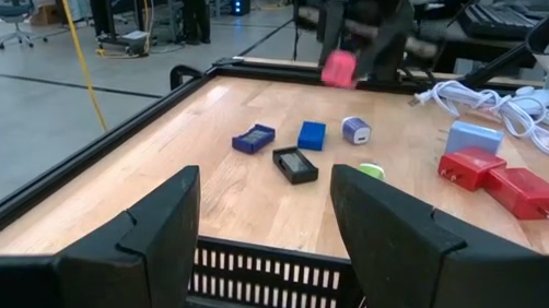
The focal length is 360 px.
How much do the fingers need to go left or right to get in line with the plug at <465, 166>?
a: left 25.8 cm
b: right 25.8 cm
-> b
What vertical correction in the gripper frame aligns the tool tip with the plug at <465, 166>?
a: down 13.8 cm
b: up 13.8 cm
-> a
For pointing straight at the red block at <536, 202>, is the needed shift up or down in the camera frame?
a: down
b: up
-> a
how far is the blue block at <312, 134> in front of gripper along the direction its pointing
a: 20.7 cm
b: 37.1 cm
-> b
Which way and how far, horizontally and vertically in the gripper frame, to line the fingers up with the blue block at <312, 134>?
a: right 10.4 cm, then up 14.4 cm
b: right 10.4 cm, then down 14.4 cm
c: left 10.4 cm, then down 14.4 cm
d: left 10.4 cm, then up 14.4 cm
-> b
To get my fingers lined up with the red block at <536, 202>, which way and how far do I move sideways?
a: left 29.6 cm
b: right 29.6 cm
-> b
